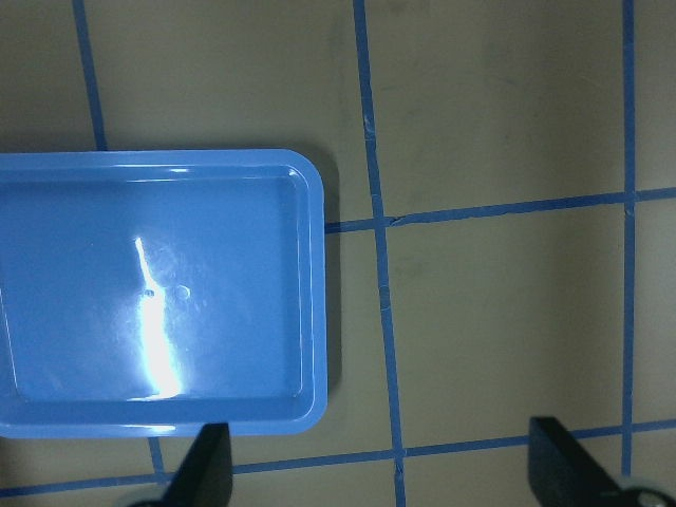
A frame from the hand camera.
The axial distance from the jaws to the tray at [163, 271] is 31 centimeters.
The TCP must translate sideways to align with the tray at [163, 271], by 18 centimeters left.
